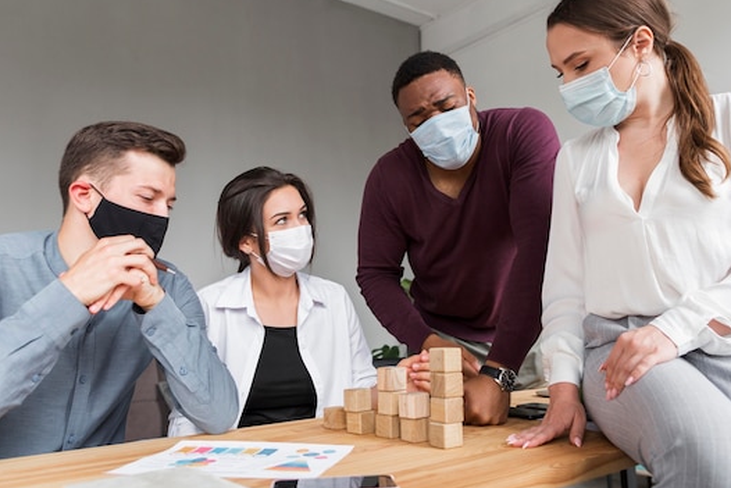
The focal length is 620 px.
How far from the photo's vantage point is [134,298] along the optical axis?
126 cm

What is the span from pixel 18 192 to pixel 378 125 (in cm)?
238

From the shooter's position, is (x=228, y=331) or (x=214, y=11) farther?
(x=214, y=11)

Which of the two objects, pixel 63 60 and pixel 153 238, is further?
pixel 63 60

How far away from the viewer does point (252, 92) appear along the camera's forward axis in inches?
158

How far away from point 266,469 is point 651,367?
0.60 meters

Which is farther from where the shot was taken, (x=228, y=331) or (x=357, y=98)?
(x=357, y=98)

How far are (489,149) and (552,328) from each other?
2.34 ft

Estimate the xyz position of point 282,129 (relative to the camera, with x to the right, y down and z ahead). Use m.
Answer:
(-0.54, -0.75, 4.12)

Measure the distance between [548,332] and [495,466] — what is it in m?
0.40

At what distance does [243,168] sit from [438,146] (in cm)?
242

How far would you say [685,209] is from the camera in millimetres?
1058

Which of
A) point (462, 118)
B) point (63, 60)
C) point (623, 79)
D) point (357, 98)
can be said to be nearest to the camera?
point (623, 79)

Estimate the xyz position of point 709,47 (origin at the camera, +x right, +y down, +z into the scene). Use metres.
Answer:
(1.76, -1.00, 3.14)

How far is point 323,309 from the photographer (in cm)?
200

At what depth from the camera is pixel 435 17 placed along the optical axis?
4.75 meters

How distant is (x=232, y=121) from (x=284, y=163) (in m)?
0.42

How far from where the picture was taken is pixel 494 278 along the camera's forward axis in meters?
1.85

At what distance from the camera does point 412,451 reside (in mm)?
1006

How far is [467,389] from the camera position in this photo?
1.24m

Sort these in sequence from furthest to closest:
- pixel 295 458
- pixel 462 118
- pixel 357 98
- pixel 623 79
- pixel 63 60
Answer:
1. pixel 357 98
2. pixel 63 60
3. pixel 462 118
4. pixel 623 79
5. pixel 295 458

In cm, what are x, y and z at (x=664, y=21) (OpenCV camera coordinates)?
(61, -46, 126)

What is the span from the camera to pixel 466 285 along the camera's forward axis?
6.11 feet
